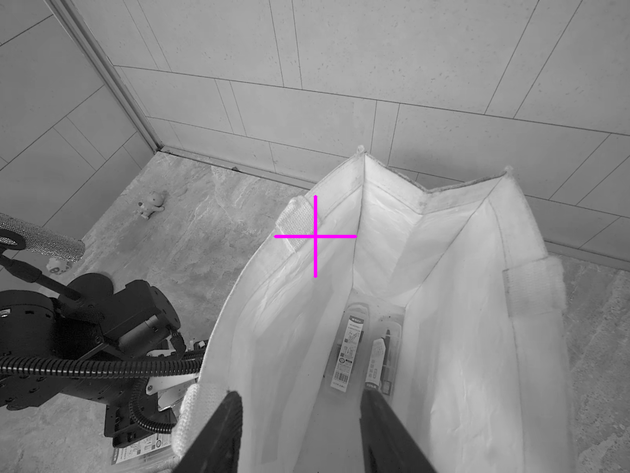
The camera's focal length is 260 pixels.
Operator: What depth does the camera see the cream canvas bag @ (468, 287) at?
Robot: 25.8 cm
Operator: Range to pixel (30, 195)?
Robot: 55.2 cm
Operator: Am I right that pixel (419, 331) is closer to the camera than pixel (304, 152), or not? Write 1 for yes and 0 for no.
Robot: 1
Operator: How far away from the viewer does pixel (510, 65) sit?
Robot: 35.2 cm
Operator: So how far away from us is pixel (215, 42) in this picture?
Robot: 46.9 cm
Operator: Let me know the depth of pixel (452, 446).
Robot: 21.5 cm
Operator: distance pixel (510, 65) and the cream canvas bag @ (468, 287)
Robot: 27.8 cm
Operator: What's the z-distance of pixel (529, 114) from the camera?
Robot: 38.4 cm
